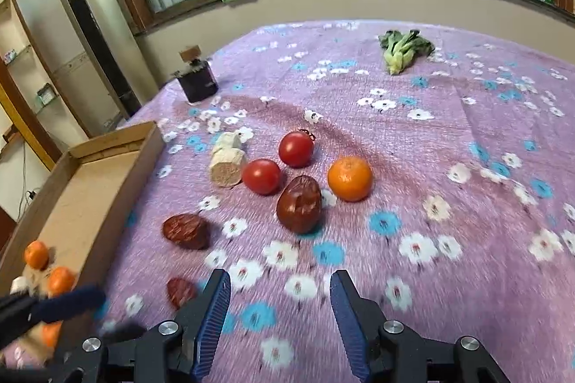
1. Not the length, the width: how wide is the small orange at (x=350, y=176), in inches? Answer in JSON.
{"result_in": 1.3}
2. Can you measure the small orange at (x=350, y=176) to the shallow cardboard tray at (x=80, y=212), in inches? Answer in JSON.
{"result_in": 12.8}
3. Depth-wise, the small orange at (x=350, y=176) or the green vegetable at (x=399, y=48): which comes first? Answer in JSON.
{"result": "small orange"}
